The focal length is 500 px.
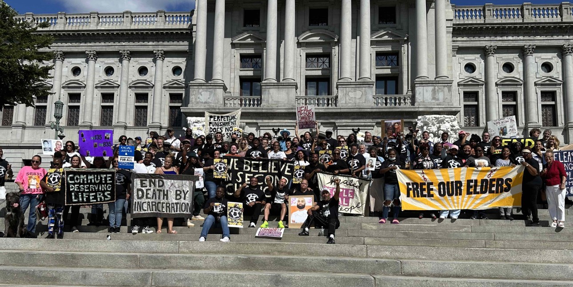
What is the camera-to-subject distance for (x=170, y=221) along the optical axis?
39.7ft

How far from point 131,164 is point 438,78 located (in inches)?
795

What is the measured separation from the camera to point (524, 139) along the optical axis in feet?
54.9

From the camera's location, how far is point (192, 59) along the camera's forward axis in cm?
3572

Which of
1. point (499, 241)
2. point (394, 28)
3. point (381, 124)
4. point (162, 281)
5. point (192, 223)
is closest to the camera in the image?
point (162, 281)

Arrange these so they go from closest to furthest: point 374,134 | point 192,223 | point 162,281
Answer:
point 162,281, point 192,223, point 374,134

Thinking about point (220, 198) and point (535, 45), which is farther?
point (535, 45)

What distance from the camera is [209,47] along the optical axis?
32.2m

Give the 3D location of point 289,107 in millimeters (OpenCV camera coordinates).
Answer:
(160, -2015, 27406)

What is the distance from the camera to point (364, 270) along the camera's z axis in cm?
907

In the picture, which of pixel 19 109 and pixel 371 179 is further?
pixel 19 109

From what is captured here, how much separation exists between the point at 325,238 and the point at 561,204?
5.72 m

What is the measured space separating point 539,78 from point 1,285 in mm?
34591

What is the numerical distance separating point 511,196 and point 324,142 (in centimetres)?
612

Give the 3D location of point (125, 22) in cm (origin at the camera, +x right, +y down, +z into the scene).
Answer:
(-1186, -889, 3659)

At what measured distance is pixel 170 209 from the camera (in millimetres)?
12297

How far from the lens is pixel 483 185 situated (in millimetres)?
12906

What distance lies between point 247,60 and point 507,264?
25.7m

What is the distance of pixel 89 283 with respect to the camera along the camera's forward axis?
28.9ft

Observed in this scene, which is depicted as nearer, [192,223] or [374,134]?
[192,223]

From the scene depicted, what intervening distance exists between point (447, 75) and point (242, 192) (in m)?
19.4

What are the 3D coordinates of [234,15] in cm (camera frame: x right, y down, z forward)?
(-342, -845, 3272)

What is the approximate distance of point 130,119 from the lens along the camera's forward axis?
35562 millimetres
